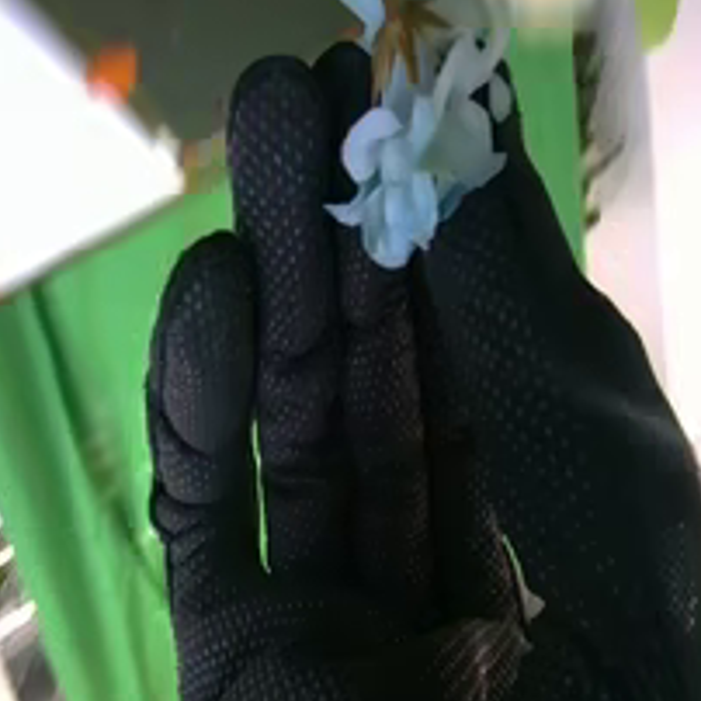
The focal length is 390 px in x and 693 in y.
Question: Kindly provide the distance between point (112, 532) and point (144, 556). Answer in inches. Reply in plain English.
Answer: I get 3.8 inches.

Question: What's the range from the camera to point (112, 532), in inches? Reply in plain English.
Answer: Looks like 45.9 inches.

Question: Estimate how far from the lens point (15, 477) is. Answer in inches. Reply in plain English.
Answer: Looks like 42.7 inches.

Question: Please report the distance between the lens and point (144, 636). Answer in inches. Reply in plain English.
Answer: I'd say 47.6 inches.

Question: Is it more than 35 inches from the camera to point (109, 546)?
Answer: Yes

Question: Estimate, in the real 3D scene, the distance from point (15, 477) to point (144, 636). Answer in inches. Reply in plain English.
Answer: Approximately 17.1 inches.

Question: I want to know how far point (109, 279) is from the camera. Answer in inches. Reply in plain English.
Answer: Estimated at 43.9 inches.

